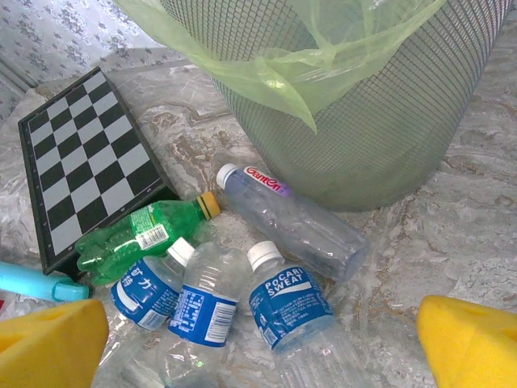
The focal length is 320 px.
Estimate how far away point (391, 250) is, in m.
0.307
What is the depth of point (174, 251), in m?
0.327
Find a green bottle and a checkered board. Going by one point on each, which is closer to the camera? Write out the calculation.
Green bottle: at (110, 250), depth ≈ 33.3 cm
Checkered board: at (94, 170), depth ≈ 44.0 cm
Depths: 33.3 < 44.0
Closer to the camera: green bottle
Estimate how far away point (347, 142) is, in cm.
22.4
